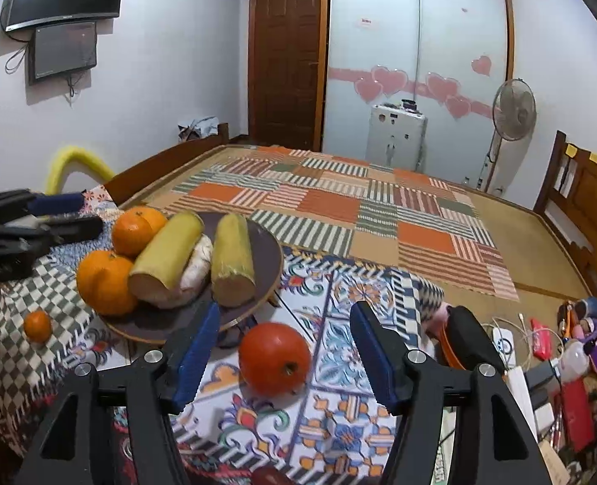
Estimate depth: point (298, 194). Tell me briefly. Close to 83.6 cm.
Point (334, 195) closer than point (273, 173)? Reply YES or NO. YES
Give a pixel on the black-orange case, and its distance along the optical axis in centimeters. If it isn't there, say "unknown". (466, 342), 28.2 cm
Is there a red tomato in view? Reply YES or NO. YES
